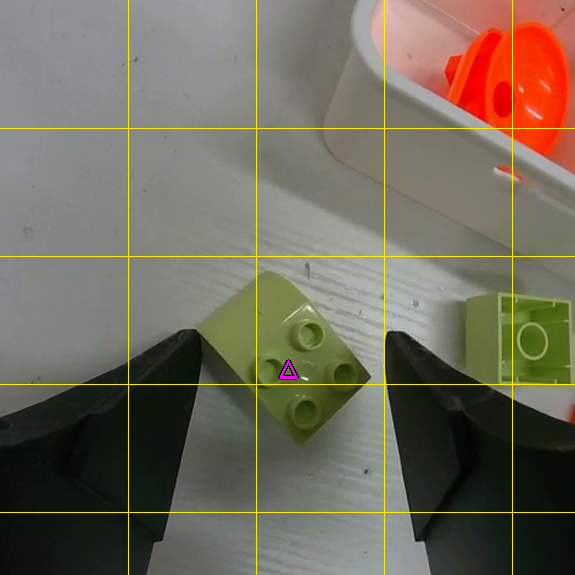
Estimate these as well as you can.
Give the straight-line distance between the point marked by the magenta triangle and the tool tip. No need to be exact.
Approximately 0.01m
